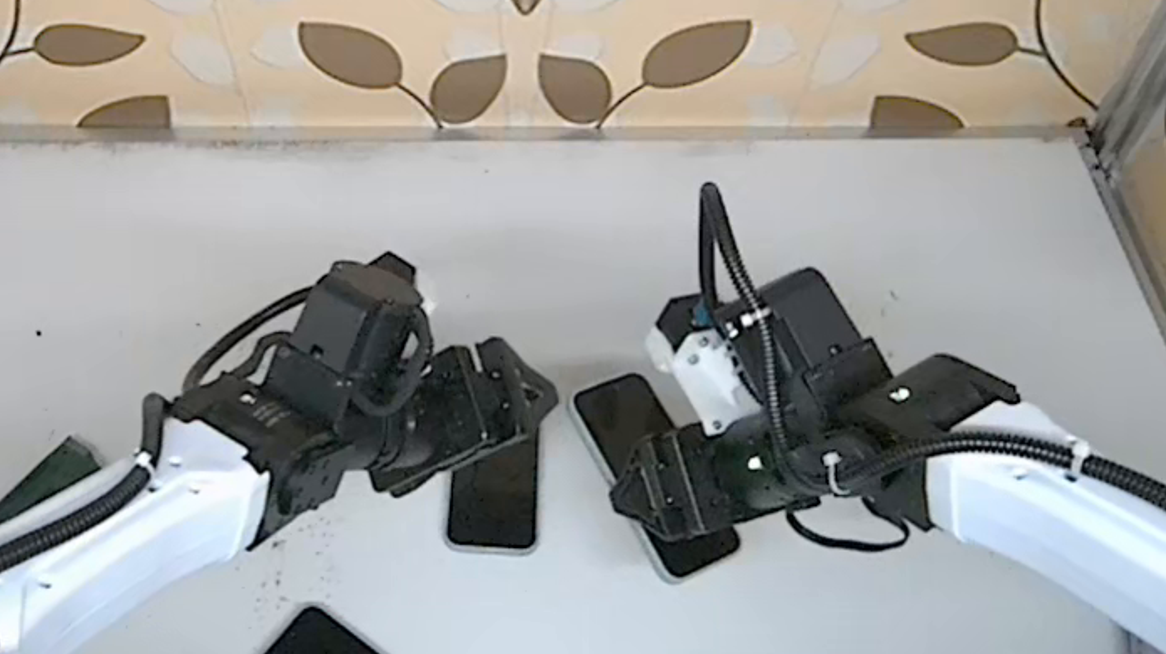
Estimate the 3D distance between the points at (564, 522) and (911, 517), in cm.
38.3
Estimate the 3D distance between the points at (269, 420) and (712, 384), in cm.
30.6
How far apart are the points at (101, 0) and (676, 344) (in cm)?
65.1
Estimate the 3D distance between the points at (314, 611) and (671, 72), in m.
0.620
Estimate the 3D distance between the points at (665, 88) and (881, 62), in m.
0.206
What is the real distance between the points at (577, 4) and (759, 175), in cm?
24.9
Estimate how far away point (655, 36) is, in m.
1.176
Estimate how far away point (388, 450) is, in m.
0.729
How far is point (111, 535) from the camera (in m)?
0.532
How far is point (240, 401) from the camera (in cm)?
64.8
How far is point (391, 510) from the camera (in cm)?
97.3
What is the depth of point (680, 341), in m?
0.793
